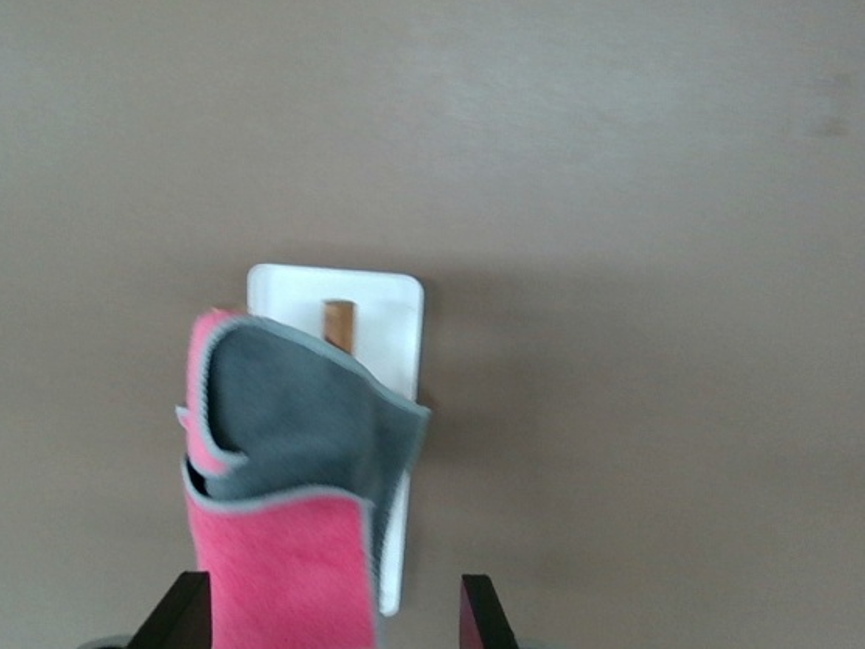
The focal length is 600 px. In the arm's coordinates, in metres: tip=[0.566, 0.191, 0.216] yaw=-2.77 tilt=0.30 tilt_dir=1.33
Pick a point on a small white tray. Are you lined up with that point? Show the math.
Small white tray: at (291, 294)
Going straight down, the gripper lands at: (416, 355)
Offset right in the picture ≈ -0.078 m
Offset up in the picture ≈ 0.037 m
Picture right, in the arm's axes = (cos(yaw), sin(yaw)) = (cos(-2.77), sin(-2.77)) = (-0.932, -0.363)
Picture up, in the arm's axes = (-sin(yaw), cos(yaw)) = (0.363, -0.932)
Move = offset right × picture right + offset up × picture up = -0.078 × (-0.932, -0.363) + 0.037 × (0.363, -0.932) = (0.086, -0.006) m
Target = tip + move = (0.566, 0.191) + (0.086, -0.006) = (0.652, 0.185) m
Distance to move = √(0.086² + (-0.006)²) = 0.086 m
Lined up (within 0.02 m)? 0.086 ≥ 0.02, so no
